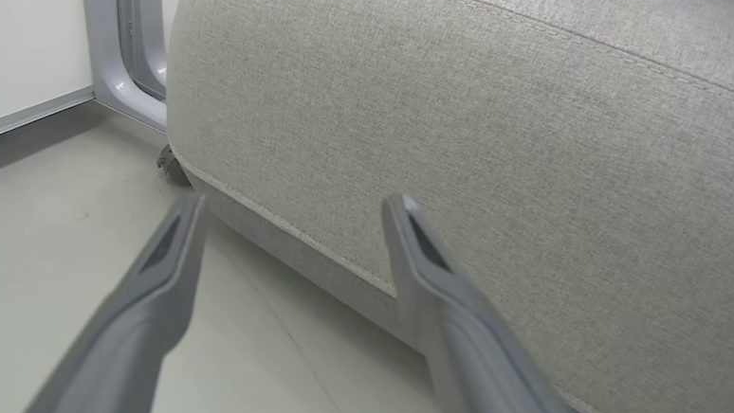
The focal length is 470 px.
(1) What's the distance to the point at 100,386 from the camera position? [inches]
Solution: The point at 100,386 sits about 2.4 inches away.
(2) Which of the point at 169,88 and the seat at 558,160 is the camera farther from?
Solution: The point at 169,88 lies farther out.
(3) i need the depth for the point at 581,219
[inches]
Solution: About 10.6 inches from the camera.
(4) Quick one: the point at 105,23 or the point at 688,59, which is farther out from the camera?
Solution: The point at 105,23, by depth.
